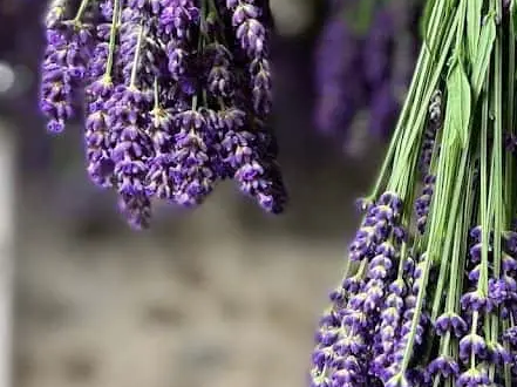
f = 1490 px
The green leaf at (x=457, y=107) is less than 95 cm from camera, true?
Yes.
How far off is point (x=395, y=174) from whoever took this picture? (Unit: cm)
About 60.9 cm.
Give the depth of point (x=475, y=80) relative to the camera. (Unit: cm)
About 60.6 cm.
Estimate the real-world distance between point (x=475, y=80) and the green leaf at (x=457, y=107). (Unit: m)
About 0.014 m.
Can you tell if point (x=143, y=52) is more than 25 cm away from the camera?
Yes.
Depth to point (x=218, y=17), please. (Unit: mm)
About 606 mm.
